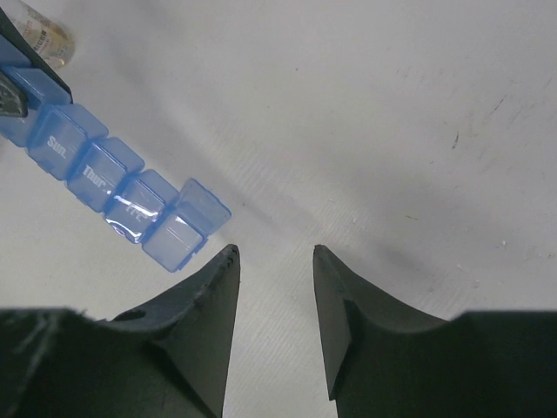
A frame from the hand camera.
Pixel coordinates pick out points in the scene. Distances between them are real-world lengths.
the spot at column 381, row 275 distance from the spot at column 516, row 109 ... 162 mm.
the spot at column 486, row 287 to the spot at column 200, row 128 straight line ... 280 mm.
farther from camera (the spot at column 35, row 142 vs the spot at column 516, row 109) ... The spot at column 516, row 109.
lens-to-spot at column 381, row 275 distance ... 270 mm.
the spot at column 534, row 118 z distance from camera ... 250 mm.
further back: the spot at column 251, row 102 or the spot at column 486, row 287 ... The spot at column 251, row 102.
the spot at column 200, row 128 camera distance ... 330 mm.
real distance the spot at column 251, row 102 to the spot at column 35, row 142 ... 181 mm.
